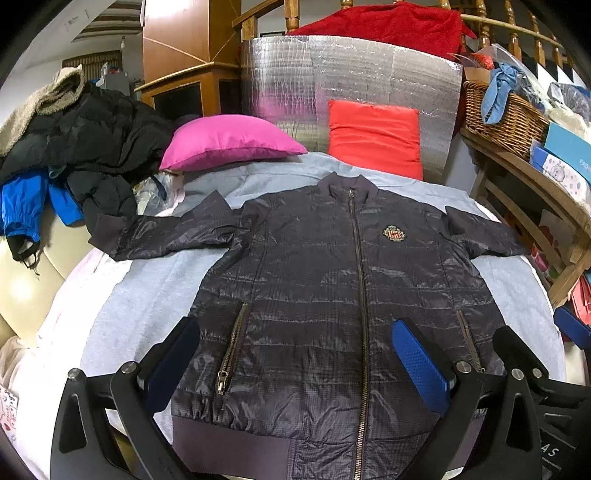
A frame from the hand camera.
From where this photo was taken, how far away is the spot at pixel (x=170, y=311) in inches?
Answer:
12.5
Depth check: is the spot at pixel (x=187, y=150) in front of the spot at pixel (x=351, y=439) from the camera's point of view? Yes or no?
Answer:
No.
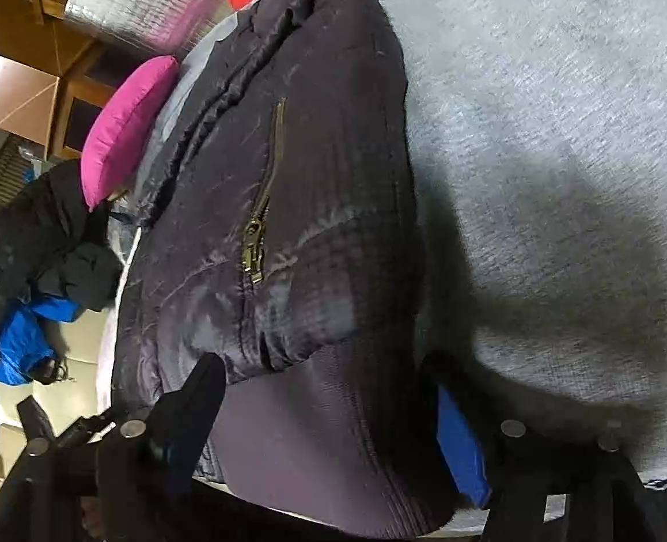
From where this photo was taken, how far away is the spot at pixel (x=286, y=57) in inches?
Answer:
10.0
Depth check: is the spot at pixel (x=455, y=262) in front of the spot at pixel (x=196, y=12) from the camera's point of view? Yes or no?
Answer:
Yes.
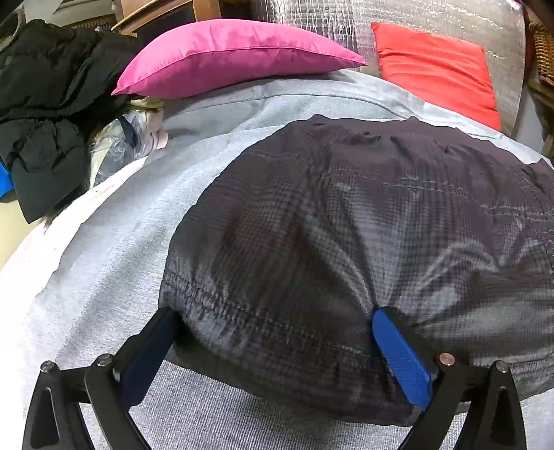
From where this photo was taken, how far away is the spot at pixel (x=408, y=94) in inches?
Answer:
15.4
Depth check: is the spot at pixel (x=362, y=342) in front of the spot at pixel (x=444, y=216) from the camera's point of view? Yes or no?
Answer:
Yes.
